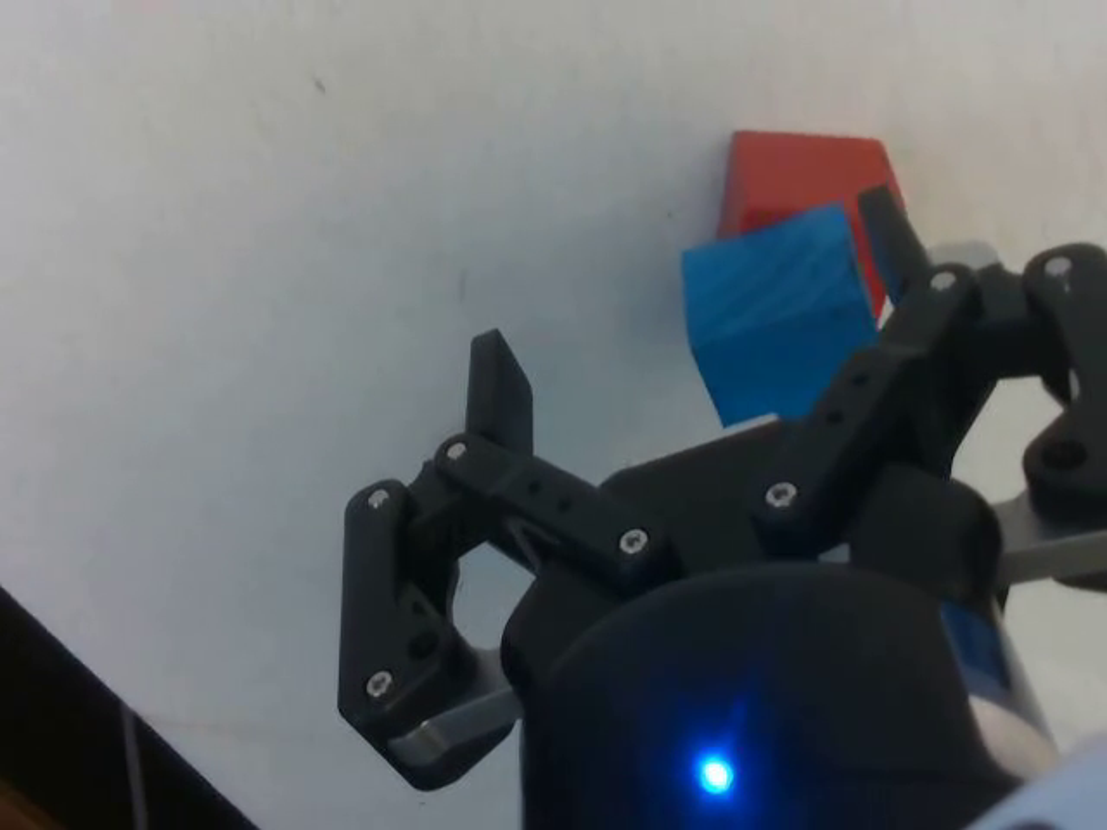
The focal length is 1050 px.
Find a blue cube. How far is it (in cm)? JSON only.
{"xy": [779, 312], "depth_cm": 27.5}
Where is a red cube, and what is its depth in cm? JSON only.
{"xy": [782, 173], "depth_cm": 32.4}
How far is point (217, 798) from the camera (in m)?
0.676
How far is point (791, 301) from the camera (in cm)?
27.6
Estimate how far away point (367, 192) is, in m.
0.372
